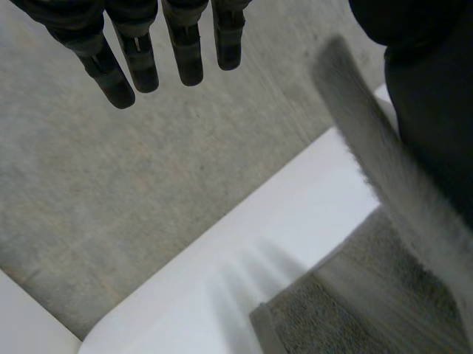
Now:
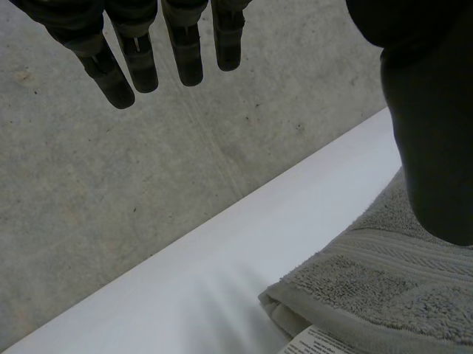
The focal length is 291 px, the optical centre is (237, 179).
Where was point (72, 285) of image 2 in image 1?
[152, 252]
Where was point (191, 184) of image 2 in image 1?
[256, 133]
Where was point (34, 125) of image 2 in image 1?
[88, 88]
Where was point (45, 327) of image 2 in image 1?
[134, 295]
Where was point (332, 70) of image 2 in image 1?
out of view
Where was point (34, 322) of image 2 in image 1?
[122, 291]
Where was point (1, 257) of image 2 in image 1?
[80, 229]
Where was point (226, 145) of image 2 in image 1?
[287, 87]
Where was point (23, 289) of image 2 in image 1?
[106, 260]
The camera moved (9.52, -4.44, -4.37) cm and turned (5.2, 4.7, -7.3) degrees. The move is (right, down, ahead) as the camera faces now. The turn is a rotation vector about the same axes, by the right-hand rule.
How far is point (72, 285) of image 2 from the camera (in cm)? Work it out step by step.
In image 1: (152, 252)
Lens distortion: small
Corrected for the turn = (152, 252) rotated by (-5.2, -4.7, 7.3) degrees = (112, 270)
Parallax in x = 112 − 72 = 40 px
Pixels from centre = 112 − 237 = -125 px
Depth = (focal length × move right − pixels from centre × move ahead) / parallax = (291 × 9.52 − (-125) × (-4.37)) / 40 = (2770.32 − 546.25) / 40 = 2224.07 / 40 = 55.6 cm
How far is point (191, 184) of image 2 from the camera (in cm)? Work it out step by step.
In image 1: (256, 133)
Lens distortion: small
Corrected for the turn = (256, 133) rotated by (-5.2, -4.7, 7.3) degrees = (236, 161)
Parallax in x = 236 − 191 = 45 px
Pixels from centre = 236 − 237 = -1 px
Depth = (focal length × move right − pixels from centre × move ahead) / parallax = (291 × 9.52 − (-1) × (-4.37)) / 45 = (2770.32 − 4.37) / 45 = 2765.95 / 45 = 61.5 cm
